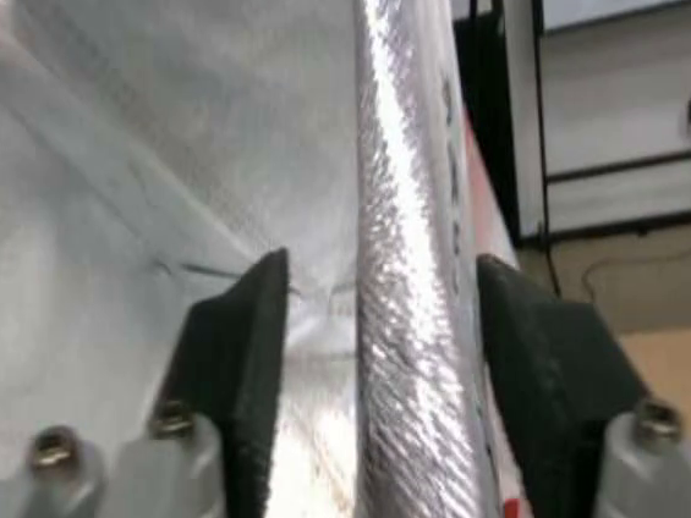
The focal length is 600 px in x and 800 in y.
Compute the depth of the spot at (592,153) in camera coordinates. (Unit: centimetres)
Approximately 262.6 cm.

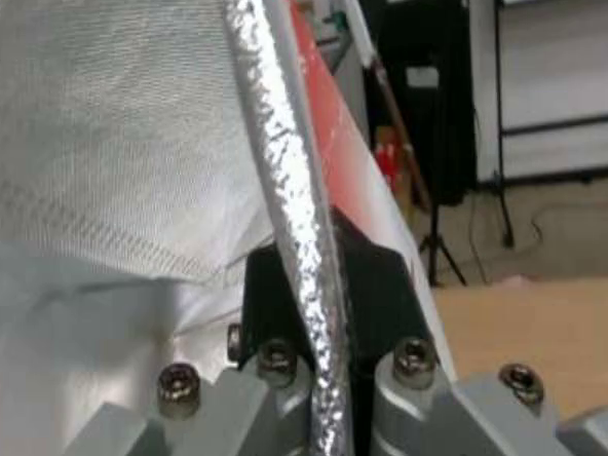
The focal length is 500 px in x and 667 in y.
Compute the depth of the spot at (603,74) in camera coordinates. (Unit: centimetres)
Approximately 247.3 cm.

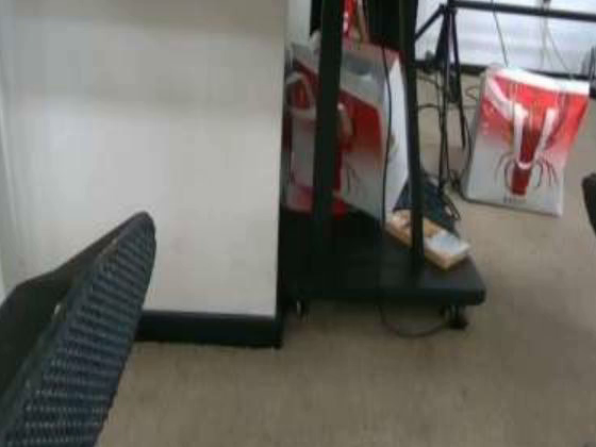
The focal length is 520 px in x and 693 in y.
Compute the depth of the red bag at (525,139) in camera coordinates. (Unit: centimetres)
Approximately 141.2 cm.

